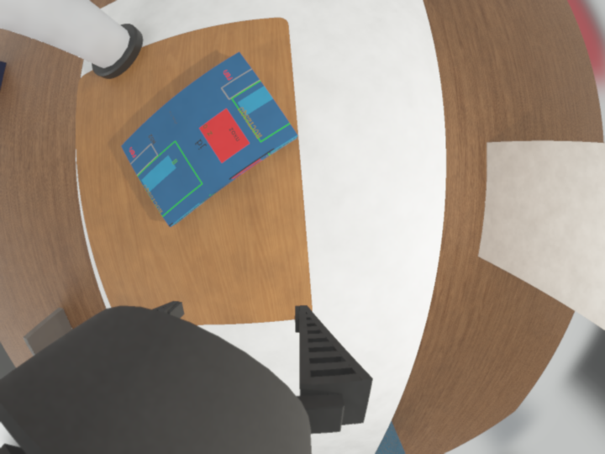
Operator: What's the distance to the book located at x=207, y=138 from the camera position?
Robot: Approx. 23.8 centimeters.
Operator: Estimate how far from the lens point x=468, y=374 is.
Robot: Approx. 146.1 centimeters.
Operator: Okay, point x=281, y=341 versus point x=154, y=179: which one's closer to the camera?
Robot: Point x=154, y=179.
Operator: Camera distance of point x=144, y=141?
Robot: Approx. 22.9 centimeters.
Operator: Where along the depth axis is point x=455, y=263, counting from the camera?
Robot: Approx. 113.1 centimeters.
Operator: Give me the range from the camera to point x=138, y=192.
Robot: Approx. 26.4 centimeters.
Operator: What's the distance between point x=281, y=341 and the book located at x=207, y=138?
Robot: Approx. 30.4 centimeters.
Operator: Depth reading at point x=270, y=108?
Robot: Approx. 23.7 centimeters.
